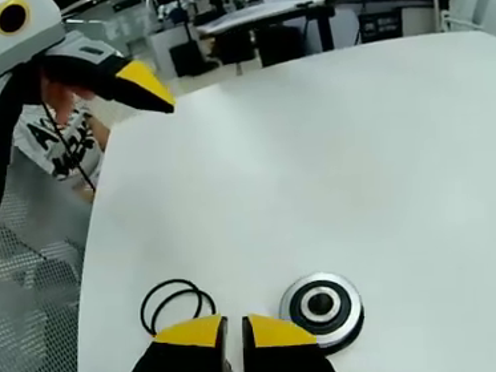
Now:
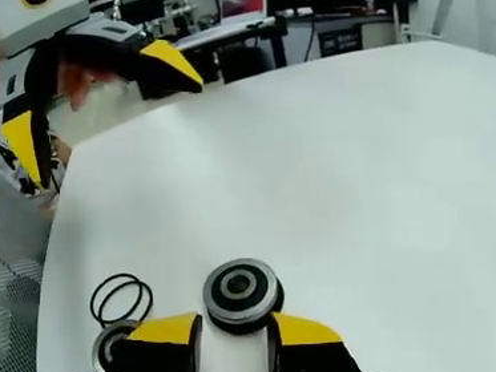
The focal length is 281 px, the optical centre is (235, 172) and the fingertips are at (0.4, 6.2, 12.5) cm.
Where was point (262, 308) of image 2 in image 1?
[345, 332]
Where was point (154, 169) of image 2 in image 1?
[200, 158]
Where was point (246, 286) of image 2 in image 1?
[329, 306]
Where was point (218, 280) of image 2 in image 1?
[297, 297]
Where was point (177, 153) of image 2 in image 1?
[222, 141]
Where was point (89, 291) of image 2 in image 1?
[138, 298]
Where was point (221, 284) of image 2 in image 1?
[301, 302]
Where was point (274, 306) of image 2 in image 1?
[357, 327]
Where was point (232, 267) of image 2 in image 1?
[311, 283]
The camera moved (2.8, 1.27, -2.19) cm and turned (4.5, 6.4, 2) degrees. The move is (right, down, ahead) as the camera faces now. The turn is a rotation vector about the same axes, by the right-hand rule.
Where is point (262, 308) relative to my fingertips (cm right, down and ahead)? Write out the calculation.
Match in image 1: (345, 332)
Lens distortion: too large to triangulate
Depth: about 12.8 cm
Right of the camera: about 1.3 cm
Down from the camera: about 6.8 cm
From the fingertips = (right, down, depth) - fingertips = (1.3, 6.8, 12.8) - (0.4, 6.2, 12.5) = (0.9, 0.6, 0.3) cm
Is that point where the fingertips would close? yes
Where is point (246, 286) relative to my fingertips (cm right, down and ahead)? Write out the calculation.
Match in image 1: (329, 306)
Lens distortion: too large to triangulate
Depth: about 14.1 cm
Right of the camera: about 0.6 cm
Down from the camera: about 6.0 cm
From the fingertips = (right, down, depth) - fingertips = (0.6, 6.0, 14.1) - (0.4, 6.2, 12.5) = (0.2, -0.2, 1.6) cm
Is that point where the fingertips would close? no
